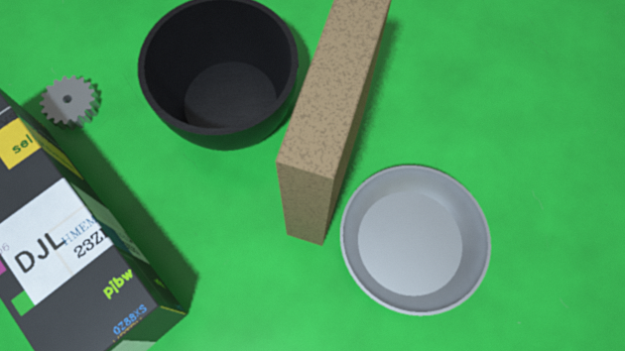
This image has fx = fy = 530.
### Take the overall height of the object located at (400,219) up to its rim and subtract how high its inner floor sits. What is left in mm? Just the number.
20

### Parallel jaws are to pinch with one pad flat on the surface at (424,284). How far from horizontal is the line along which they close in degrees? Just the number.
90

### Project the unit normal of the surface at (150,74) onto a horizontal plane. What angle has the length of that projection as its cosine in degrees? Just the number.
4

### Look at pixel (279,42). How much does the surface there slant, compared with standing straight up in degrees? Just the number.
6

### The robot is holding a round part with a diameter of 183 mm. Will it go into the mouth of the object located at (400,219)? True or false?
false

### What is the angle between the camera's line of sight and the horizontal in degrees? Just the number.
72

